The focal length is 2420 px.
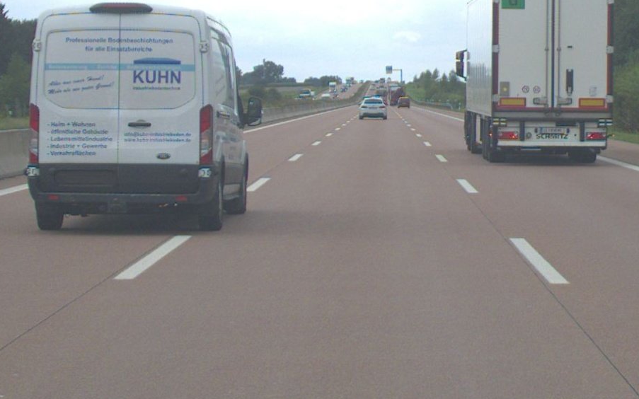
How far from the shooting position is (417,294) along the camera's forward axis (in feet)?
59.8

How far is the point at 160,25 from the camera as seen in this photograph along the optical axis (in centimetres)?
2355

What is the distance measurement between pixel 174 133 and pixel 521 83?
27.4 meters

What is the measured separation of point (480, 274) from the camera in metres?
20.0

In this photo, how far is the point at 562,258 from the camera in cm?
2192

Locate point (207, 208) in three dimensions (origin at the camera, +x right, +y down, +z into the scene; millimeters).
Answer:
(-1090, 87, 23674)

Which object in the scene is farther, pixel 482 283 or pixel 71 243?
pixel 71 243

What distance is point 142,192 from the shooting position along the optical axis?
2357 cm

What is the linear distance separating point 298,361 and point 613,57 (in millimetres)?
37562

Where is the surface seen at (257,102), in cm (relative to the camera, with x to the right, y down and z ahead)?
(-71, -111, 2796)

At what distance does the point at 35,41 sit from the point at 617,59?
93.3 ft

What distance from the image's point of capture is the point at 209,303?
1728 cm

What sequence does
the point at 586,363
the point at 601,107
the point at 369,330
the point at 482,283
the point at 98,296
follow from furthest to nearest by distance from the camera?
the point at 601,107
the point at 482,283
the point at 98,296
the point at 369,330
the point at 586,363

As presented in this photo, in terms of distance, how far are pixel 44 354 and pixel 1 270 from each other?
626 centimetres

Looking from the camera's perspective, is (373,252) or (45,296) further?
(373,252)

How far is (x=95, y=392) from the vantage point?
12.3 m

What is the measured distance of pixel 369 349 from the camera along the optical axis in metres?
14.4

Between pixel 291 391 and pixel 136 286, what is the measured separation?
21.5 feet

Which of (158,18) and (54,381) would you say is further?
(158,18)

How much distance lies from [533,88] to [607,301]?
33.3 metres

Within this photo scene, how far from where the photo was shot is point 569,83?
5057 cm

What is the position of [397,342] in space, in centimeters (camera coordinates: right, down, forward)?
(47, 86, 1468)

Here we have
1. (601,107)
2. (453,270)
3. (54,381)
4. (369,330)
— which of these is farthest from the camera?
(601,107)
